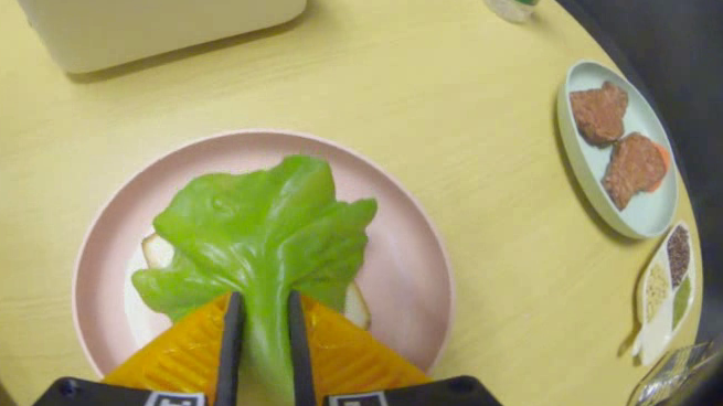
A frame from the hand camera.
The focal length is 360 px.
> What's nearer the camera in this picture, the surface at x=220, y=295 or the surface at x=163, y=370?
surface at x=163, y=370
> Out of the surface at x=104, y=263 and the surface at x=222, y=265, which is closer in?
surface at x=222, y=265
> In the actual world, the surface at x=233, y=286 is how far from the surface at x=405, y=320? In centimetres, please. Round it. Digits only.
11
> Now determine: the surface at x=233, y=286 or the surface at x=362, y=372, which is farther from the camera?
surface at x=233, y=286
> The surface at x=104, y=263 and the surface at x=222, y=265: distance? In centimetres, please. Round it. Digits only.
9
> Work out how far the surface at x=405, y=320 is from the camera's viewpoint. In centimetres, please. Round it. Digits only.
20
